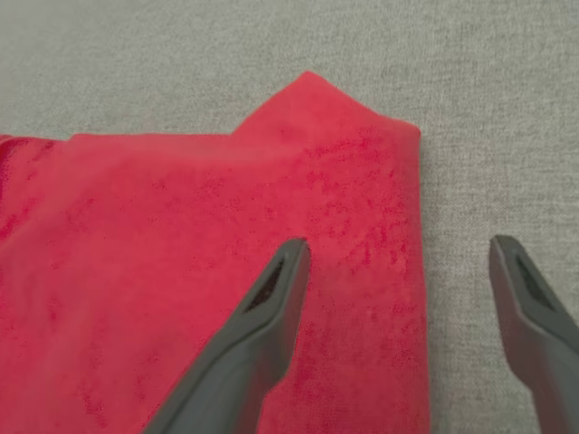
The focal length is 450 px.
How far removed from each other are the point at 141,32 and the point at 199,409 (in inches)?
10.80

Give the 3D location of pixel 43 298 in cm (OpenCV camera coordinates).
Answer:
(-8.2, 2.8, 17.3)

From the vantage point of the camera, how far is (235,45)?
0.24 m

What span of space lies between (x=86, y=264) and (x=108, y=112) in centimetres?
12.4

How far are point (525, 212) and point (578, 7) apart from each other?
89 millimetres

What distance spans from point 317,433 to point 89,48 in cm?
29.3

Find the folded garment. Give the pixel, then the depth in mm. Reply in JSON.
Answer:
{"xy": [175, 283], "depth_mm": 147}

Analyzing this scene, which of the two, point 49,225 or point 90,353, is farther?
point 49,225

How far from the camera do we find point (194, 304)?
5.58 inches

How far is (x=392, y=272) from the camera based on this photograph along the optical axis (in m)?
0.12

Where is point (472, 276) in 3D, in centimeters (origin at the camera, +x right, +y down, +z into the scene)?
(5.4, 1.8, 12.5)

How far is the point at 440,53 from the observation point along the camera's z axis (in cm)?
16.8

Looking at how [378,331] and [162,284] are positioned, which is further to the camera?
[162,284]

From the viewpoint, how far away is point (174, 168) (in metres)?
0.16

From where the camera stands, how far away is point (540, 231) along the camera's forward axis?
120mm

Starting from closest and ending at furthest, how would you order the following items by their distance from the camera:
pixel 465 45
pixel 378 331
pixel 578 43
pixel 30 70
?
pixel 378 331 → pixel 578 43 → pixel 465 45 → pixel 30 70

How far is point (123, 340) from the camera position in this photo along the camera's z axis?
147 millimetres

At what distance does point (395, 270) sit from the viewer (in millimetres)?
122
